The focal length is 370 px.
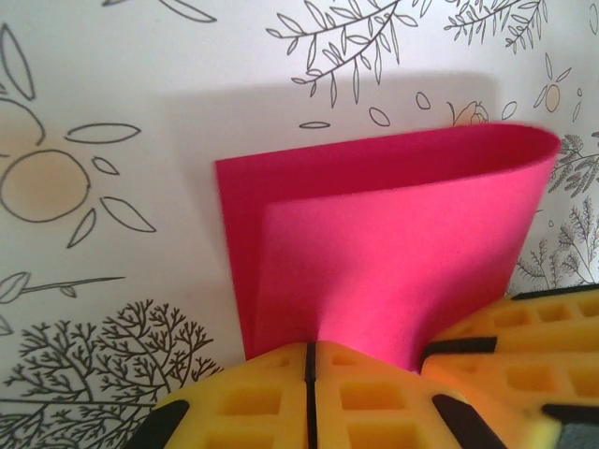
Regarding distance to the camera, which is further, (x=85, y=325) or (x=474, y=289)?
(x=474, y=289)

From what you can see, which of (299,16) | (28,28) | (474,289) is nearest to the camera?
(28,28)

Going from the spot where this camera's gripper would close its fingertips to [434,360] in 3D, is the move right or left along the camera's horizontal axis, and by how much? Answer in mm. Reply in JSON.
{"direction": "right", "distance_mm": 37}

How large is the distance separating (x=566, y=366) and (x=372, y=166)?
0.068 meters

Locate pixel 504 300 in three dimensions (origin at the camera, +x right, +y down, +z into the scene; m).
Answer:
(0.071, 0.026, 0.127)

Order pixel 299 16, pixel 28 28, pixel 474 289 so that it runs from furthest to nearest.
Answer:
pixel 474 289 > pixel 299 16 > pixel 28 28

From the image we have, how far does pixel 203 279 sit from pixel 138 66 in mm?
42

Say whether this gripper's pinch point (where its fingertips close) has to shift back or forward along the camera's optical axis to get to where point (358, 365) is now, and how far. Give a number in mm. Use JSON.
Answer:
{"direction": "back", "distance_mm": 19}

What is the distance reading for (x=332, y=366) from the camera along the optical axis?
0.075 m

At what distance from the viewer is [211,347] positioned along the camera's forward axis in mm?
80

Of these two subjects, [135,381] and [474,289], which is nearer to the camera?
[135,381]

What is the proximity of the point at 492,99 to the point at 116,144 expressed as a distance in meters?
0.106

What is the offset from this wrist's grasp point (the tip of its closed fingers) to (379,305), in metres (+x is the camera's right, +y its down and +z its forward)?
(0.019, -0.012, 0.006)

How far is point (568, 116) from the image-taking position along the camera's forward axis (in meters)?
0.135

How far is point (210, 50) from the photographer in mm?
67

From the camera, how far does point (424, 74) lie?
95 mm

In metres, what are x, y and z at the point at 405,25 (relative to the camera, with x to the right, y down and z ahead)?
(0.025, -0.049, 0.089)

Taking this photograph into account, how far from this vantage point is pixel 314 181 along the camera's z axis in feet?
0.266

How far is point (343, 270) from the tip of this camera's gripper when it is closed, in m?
0.025

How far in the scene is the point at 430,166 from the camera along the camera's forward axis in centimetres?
9.7

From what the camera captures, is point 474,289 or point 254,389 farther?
point 474,289

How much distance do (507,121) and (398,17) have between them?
55 millimetres

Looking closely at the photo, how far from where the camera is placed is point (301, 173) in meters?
0.080

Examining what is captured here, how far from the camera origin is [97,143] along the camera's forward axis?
0.061 metres

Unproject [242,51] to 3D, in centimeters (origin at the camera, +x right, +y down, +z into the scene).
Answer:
(-1.2, -3.4, 7.0)

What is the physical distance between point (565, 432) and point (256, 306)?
0.070m

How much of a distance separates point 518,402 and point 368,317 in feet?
0.127
